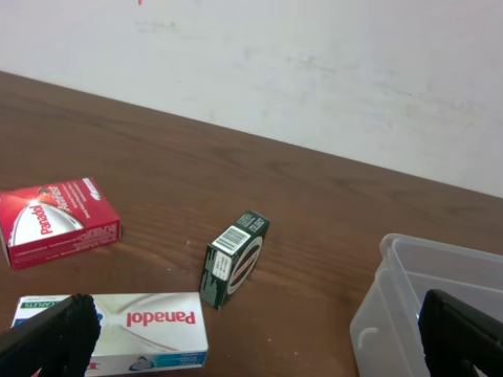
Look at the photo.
Going by the picture alone, is the small dark green box at pixel (233, 251) up or down from the white box at pixel (154, 333)? One word.
Options: down | up
=> up
Imagine someone sliding the red box at pixel (56, 219) over to the white box at pixel (154, 333). Right or left, in the image?
Options: left | right
=> right
How should the gripper move laterally to line up with the small dark green box at pixel (233, 251): to the right or to the left?
Options: right | left
=> left
Picture-wise, does getting the white box at pixel (154, 333) to the red box at pixel (56, 219) require moving it down or up?
Options: up | down
=> up
